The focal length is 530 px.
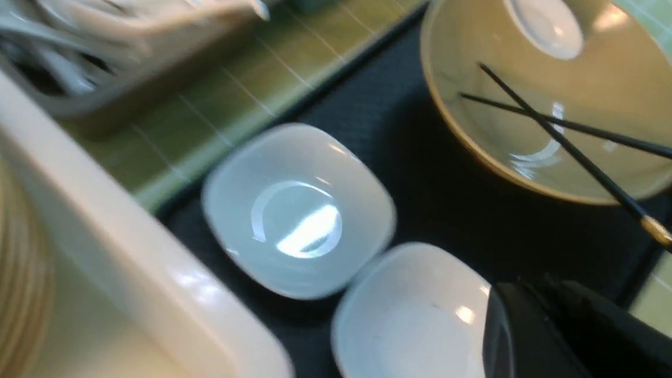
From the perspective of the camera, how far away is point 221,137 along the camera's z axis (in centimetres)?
44.0

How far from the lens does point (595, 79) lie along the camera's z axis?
0.48 metres

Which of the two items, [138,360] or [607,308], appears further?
[138,360]

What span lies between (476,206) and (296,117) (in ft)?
0.56

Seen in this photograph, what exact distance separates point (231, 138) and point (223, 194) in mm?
72

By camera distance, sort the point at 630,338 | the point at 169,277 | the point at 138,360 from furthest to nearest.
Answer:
1. the point at 138,360
2. the point at 169,277
3. the point at 630,338

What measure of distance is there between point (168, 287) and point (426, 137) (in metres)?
0.29

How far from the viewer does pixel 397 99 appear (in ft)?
1.59

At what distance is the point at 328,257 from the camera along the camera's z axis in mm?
392

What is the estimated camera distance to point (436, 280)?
39.5 cm

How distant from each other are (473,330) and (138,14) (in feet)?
1.11

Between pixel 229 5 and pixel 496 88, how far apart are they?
0.835 feet

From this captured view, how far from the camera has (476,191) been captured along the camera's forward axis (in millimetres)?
452

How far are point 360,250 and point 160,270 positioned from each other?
7.06 inches

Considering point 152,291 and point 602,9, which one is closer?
point 152,291

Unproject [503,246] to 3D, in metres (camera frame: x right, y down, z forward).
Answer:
(0.136, 0.046, 0.432)

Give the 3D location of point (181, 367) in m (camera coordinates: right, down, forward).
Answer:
(-0.102, 0.118, 0.350)

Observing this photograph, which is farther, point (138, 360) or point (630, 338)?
point (138, 360)

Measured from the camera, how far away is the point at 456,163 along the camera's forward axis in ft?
1.51

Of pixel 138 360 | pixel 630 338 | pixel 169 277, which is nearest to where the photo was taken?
pixel 630 338

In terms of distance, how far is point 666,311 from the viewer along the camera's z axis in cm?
43.4

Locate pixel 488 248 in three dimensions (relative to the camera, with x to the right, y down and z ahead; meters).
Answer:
(0.123, 0.048, 0.429)

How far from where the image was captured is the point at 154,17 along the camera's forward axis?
0.39 metres
